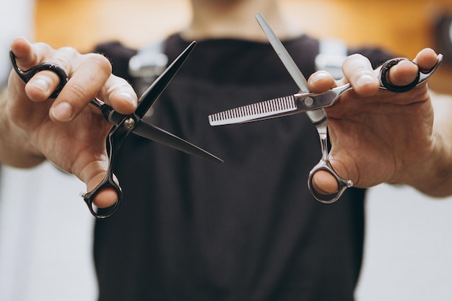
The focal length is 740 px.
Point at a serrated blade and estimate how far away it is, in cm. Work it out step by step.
Location: (255, 111)
Opposite edges: (209, 120), (296, 103)
Size in pixels = sqrt((296 - 209)^2 + (120 - 103)^2) = 89 px
Real size: about 6.4 cm
Depth = focal length * real size / size in pixels = 740 * 6.4 / 89 = 53.2 cm
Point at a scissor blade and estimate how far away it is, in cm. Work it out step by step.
Location: (172, 141)
Opposite edges: (136, 126), (222, 161)
Size in pixels = sqrt((222 - 136)^2 + (161 - 126)^2) = 93 px
Real size: about 6.7 cm
Depth = focal length * real size / size in pixels = 740 * 6.7 / 93 = 53.3 cm
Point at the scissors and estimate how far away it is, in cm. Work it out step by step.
Location: (308, 107)
Opposite edges: (209, 115), (438, 66)
Size in pixels = sqrt((438 - 209)^2 + (115 - 66)^2) = 234 px
Real size: about 17.0 cm
Depth = focal length * real size / size in pixels = 740 * 17.0 / 234 = 53.8 cm
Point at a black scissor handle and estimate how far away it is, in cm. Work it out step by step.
Location: (109, 176)
Opposite edges: (98, 218), (121, 123)
Size in pixels = sqrt((121 - 98)^2 + (218 - 123)^2) = 98 px
Real size: about 7.0 cm
Depth = focal length * real size / size in pixels = 740 * 7.0 / 98 = 52.9 cm
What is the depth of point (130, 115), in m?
0.519
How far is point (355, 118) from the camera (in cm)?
55.3
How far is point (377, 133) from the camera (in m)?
0.559
